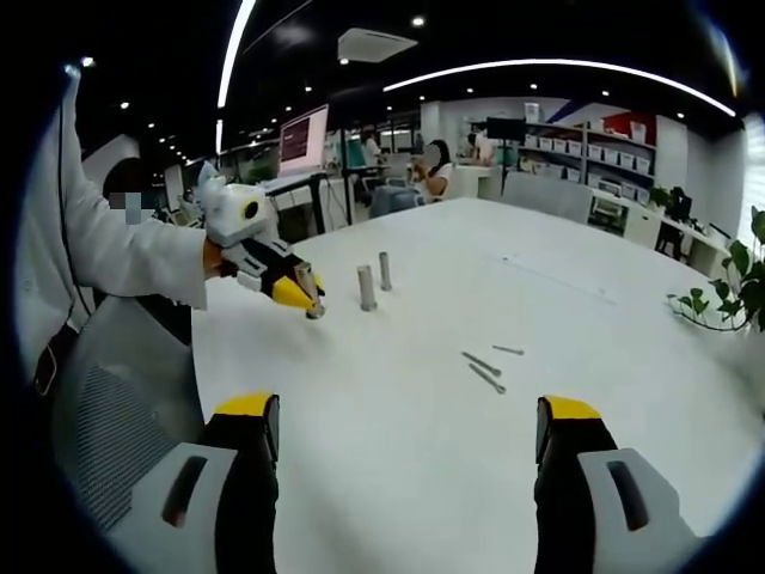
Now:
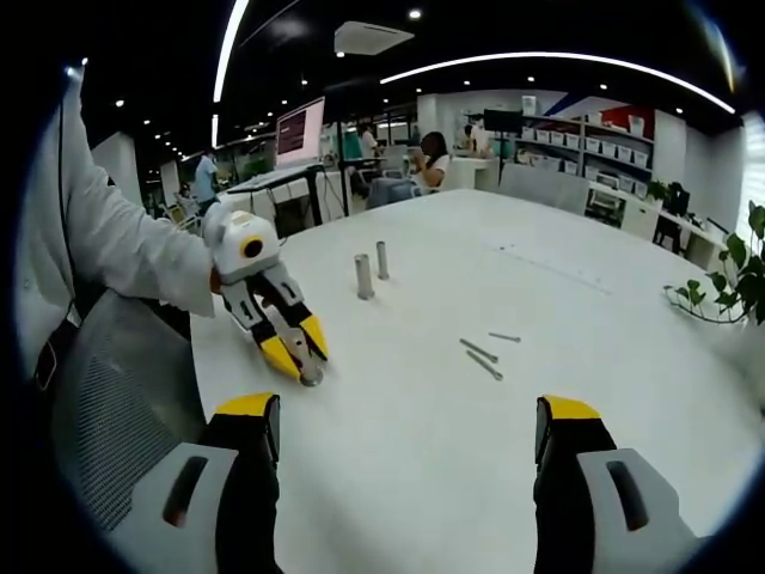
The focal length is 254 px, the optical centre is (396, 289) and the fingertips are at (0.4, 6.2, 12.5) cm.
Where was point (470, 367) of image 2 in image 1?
[472, 380]
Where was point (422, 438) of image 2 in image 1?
[423, 449]
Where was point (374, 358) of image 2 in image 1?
[376, 369]
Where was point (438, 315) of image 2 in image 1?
[440, 327]
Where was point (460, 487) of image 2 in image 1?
[461, 495]
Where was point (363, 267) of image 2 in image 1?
[366, 278]
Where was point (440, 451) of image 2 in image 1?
[441, 462]
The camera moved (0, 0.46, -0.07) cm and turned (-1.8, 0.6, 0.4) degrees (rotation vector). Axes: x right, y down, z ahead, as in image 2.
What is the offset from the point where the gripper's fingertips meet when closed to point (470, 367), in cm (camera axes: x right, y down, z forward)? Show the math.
In image 1: (472, 380)
Lens distortion: small
Corrected for the turn = (472, 380) rotated by (1.8, -0.6, -0.4) degrees = (469, 370)
Shift in y = 370 − 367 = 3 px, too small to triangulate
Estimated depth ≈ 25.5 cm
Right of the camera ≈ 7.9 cm
Down from the camera ≈ 8.3 cm
From the fingertips = (right, down, depth) − fingertips = (7.9, 8.3, 25.5) − (0.4, 6.2, 12.5) = (7.5, 2.1, 13.0) cm
Between the fingers? no
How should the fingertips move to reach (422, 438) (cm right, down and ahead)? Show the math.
In image 1: (423, 449)
Lens distortion: too large to triangulate
Estimated depth ≈ 18.9 cm
Right of the camera ≈ 2.2 cm
Down from the camera ≈ 12.7 cm
From the fingertips = (right, down, depth) − fingertips = (2.2, 12.7, 18.9) − (0.4, 6.2, 12.5) = (1.8, 6.5, 6.4) cm
Between the fingers? no
